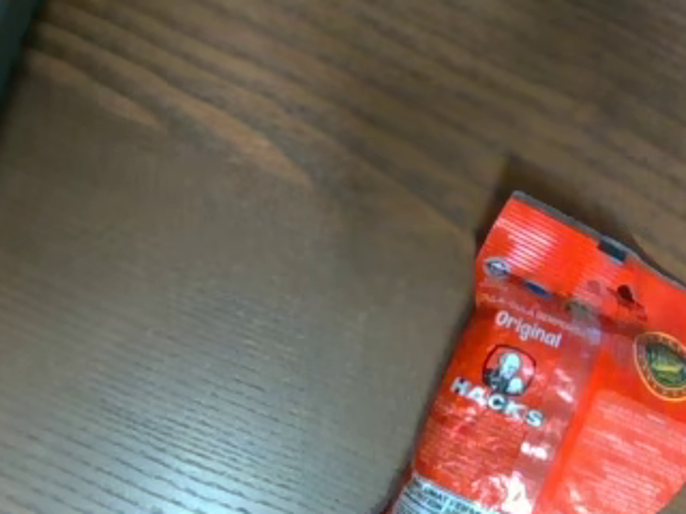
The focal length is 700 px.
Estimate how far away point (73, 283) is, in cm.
26.7
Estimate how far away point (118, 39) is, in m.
0.262
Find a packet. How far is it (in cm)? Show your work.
Pixel: (599, 365)
Edges: (434, 402), (664, 503)
Size in pixels = sqrt((664 - 434)**2 + (503 - 402)**2) = 251 px
True size ~ 8.8 cm
Distance from the camera = focal length * true size / size in pixels = 700 * 8.8 / 251 = 24.5 cm
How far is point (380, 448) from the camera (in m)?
0.275
